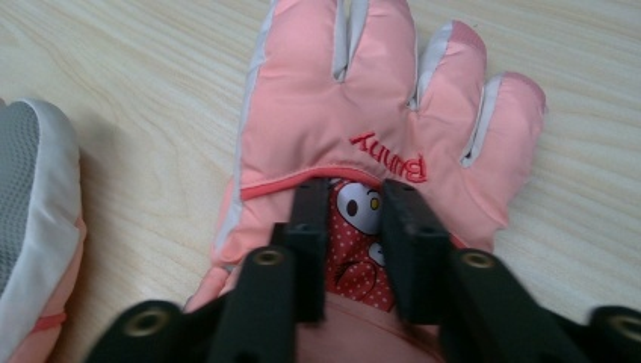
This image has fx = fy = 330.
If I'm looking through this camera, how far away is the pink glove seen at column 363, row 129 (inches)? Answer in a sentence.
In this image, the depth of the pink glove seen at column 363, row 129 is roughly 4.0 inches.
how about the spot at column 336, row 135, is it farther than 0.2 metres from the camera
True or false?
false
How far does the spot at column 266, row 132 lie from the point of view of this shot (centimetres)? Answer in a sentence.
Along the camera's viewing axis, the spot at column 266, row 132 is 9.9 centimetres out.
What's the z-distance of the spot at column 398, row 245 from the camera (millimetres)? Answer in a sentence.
The depth of the spot at column 398, row 245 is 78 millimetres.
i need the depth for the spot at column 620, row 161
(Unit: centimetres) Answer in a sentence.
Relative to the camera, the spot at column 620, row 161 sits at a depth of 13.0 centimetres.
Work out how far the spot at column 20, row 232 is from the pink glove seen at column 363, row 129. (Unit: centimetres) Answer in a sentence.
In the real scene, the spot at column 20, row 232 and the pink glove seen at column 363, row 129 are separated by 11.6 centimetres, point to point.
